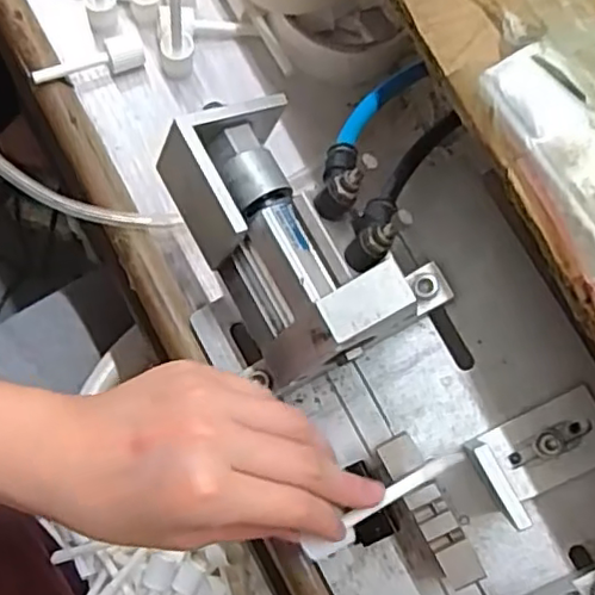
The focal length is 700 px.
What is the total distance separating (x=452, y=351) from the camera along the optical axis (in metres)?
0.346

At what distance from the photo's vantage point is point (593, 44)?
11.66 inches

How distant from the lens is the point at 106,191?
389 millimetres

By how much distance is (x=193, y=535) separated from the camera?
269 millimetres

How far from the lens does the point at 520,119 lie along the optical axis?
0.272 m

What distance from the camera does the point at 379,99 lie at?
34.3 centimetres

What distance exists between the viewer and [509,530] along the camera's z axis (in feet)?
1.075

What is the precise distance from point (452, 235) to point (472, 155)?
47 millimetres

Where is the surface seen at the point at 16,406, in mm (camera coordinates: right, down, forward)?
(-116, 46, 278)

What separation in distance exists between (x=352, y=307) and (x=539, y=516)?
0.139 m

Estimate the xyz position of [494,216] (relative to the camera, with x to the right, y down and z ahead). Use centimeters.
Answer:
(9.8, -3.8, 37.1)

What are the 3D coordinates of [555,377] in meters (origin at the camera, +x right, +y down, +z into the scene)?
(0.119, 0.040, 0.336)

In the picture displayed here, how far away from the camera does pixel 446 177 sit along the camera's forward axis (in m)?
0.374

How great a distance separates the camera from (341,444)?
0.344 meters
